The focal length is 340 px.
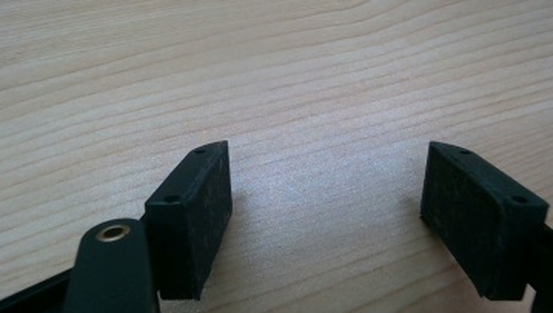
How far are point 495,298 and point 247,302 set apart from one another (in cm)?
6.1

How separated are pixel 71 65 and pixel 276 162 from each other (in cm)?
9.6

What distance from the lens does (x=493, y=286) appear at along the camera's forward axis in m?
0.064

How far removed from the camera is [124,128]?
12.4 cm

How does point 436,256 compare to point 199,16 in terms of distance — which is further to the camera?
point 199,16

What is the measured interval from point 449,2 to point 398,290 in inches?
5.28

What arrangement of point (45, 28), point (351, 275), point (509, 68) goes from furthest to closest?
1. point (45, 28)
2. point (509, 68)
3. point (351, 275)

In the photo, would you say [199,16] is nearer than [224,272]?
No

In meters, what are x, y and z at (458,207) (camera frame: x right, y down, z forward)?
(0.042, 0.012, 0.074)

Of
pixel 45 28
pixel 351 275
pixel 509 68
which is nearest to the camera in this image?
pixel 351 275

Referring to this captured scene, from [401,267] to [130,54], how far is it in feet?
0.431

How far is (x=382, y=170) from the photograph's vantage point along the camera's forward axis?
11.2 cm

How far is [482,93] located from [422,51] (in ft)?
0.097

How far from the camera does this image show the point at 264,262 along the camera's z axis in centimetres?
9.9

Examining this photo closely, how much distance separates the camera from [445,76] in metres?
0.130

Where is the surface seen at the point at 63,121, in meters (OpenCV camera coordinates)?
(-0.078, -0.013, 0.127)

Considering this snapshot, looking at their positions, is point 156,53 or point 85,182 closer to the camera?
point 85,182

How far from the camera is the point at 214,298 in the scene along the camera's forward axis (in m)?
0.095

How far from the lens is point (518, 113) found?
0.120 m

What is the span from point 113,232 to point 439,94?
11.9cm

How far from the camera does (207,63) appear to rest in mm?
138

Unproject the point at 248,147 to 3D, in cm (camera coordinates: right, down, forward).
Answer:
(-1.0, -0.3, 11.8)

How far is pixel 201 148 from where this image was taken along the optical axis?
88 mm
